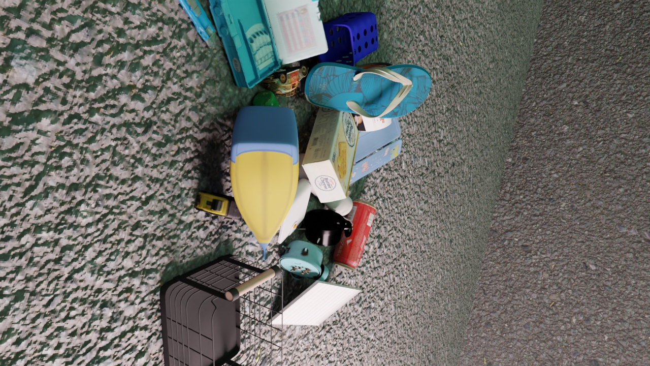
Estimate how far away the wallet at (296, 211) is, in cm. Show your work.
Edge pixels: (306, 179), (280, 244)
Physical span ≈ 13.6 cm
Span in pixels = √((306 − 280)² + (244 − 179)²) = 70 px
Focal length ≈ 470 px
Distance = focal length × physical span / span in pixels = 470 × 13.6 / 70 = 91.3 cm
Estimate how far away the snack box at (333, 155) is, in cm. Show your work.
Edge pixels: (339, 110), (322, 203)
Physical span ≈ 18.9 cm
Span in pixels = √((339 − 322)² + (203 − 110)²) = 95 px
Distance = focal length × physical span / span in pixels = 470 × 18.9 / 95 = 93.5 cm
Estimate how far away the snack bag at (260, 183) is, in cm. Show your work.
Edge pixels: (264, 106), (264, 259)
Physical span ≈ 24.9 cm
Span in pixels = 259 − 106 = 153 px
Distance = focal length × physical span / span in pixels = 470 × 24.9 / 153 = 76.5 cm
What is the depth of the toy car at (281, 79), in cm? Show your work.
Edge pixels: (261, 83), (307, 68)
Physical span ≈ 8.8 cm
Span in pixels = √((307 − 261)² + (83 − 68)²) = 48 px
Distance = focal length × physical span / span in pixels = 470 × 8.8 / 48 = 86.2 cm
